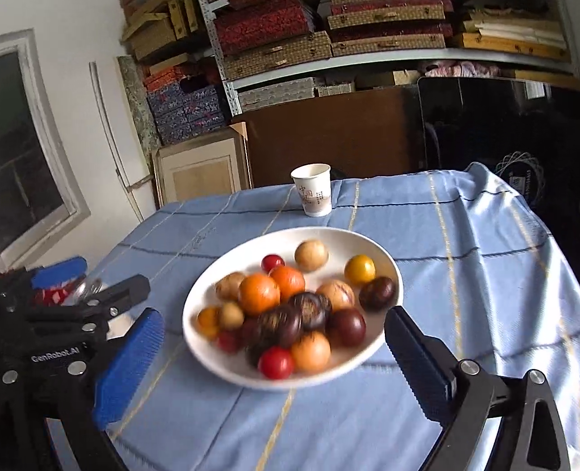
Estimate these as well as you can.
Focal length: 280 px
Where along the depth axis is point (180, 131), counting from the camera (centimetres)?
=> 154.2 cm, roughly.
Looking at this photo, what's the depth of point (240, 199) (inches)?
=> The camera is 25.9 in from point (240, 199).
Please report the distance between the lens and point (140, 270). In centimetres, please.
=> About 48.3 cm.
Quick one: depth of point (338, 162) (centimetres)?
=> 128.4 cm.
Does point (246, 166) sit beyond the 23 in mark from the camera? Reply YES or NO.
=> YES.
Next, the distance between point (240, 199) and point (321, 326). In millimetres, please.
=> Straight line: 470 mm.
